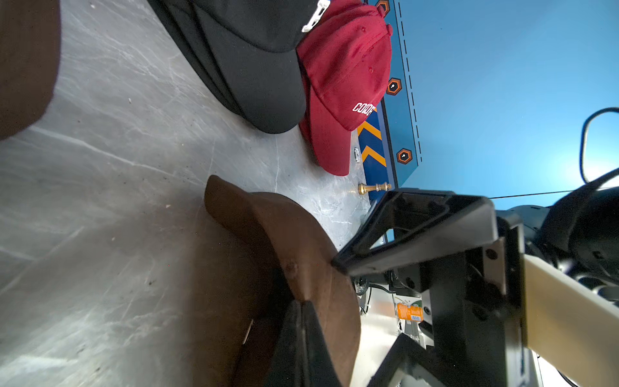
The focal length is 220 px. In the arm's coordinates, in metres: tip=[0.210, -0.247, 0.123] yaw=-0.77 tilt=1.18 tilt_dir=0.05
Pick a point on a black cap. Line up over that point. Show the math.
Black cap: pixel (248, 50)
Going straight down, the gripper lands at: (165, 291)
Offset right in the image: about 0.018 m
Offset up in the image: about 0.188 m
Image right, in the arm's axes = (cos(yaw), sin(yaw)) = (cos(-0.77), sin(-0.77)) = (0.718, -0.696)
Image up, in the arm's axes = (-sin(yaw), cos(yaw)) = (0.696, 0.718)
Move = offset right * image right + offset up * image up = 0.018 * (0.718, -0.696) + 0.188 * (0.696, 0.718) = (0.144, 0.122) m
Goal = tip + move = (0.210, -0.247) + (0.144, 0.122) = (0.354, -0.125) m
Distance to move = sqrt(0.144^2 + 0.122^2) = 0.189 m
Lined up before the move (within 0.02 m)? 0.189 >= 0.02, so no
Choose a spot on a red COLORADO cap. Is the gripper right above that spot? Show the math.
Red COLORADO cap: pixel (345, 66)
Going straight down, the gripper lands at: (165, 291)
Offset right in the image: about 0.145 m
Offset up in the image: about 0.251 m
Image right, in the arm's axes = (cos(yaw), sin(yaw)) = (cos(-0.77), sin(-0.77)) = (0.718, -0.696)
Image up, in the arm's axes = (-sin(yaw), cos(yaw)) = (0.696, 0.718)
Move = offset right * image right + offset up * image up = 0.145 * (0.718, -0.696) + 0.251 * (0.696, 0.718) = (0.279, 0.079) m
Goal = tip + move = (0.210, -0.247) + (0.279, 0.079) = (0.489, -0.168) m
Distance to move = sqrt(0.279^2 + 0.079^2) = 0.290 m
Lined up (within 0.02 m)? 0.290 >= 0.02, so no
